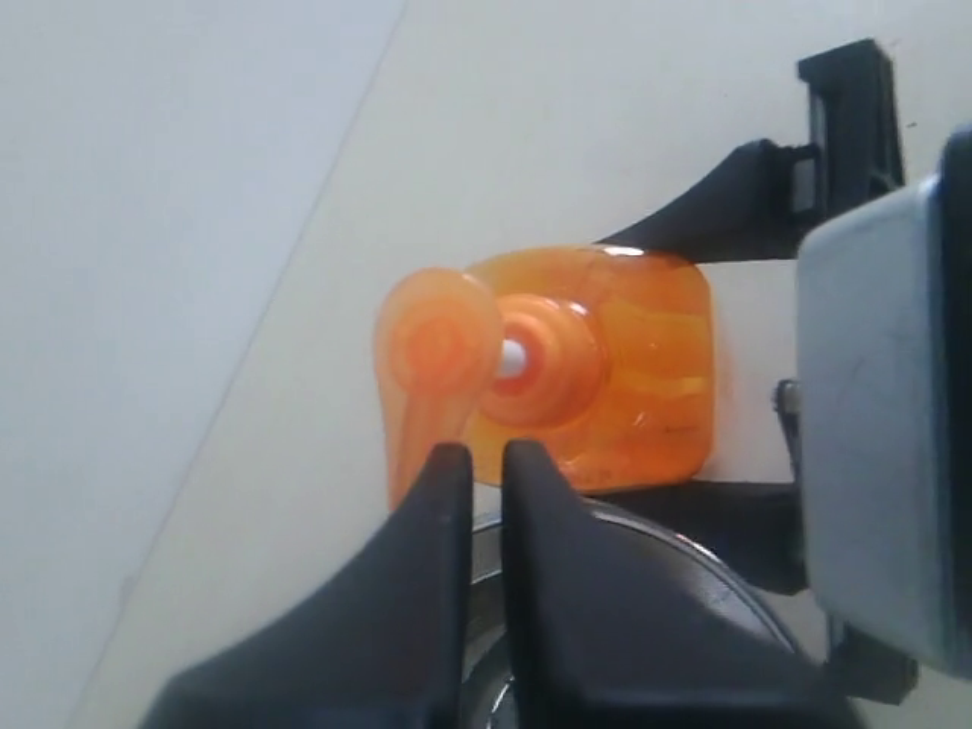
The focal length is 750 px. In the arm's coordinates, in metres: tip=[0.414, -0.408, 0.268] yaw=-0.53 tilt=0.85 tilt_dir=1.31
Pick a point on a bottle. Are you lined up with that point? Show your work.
Bottle: at (579, 350)
Going straight down, the gripper lands at: (651, 642)
Error right in the image ≈ 0.007 m, ignoring height (the point only appears left of the landing spot because of the viewpoint)
Error up in the image ≈ 0.055 m
Image right, in the arm's axes = (cos(yaw), sin(yaw)) = (cos(-0.53), sin(-0.53)) = (0.863, -0.506)
Image up, in the arm's axes = (-sin(yaw), cos(yaw)) = (0.506, 0.863)
Move = error right * image right + error up * image up = 0.007 * (0.863, -0.506) + 0.055 * (0.506, 0.863) = (0.034, 0.044) m
New position = tip + move = (0.414, -0.408) + (0.034, 0.044) = (0.448, -0.364) m
Distance to move = sqrt(0.034^2 + 0.044^2) = 0.056 m
Lined up (within 0.02 m)? 0.056 >= 0.02, so no
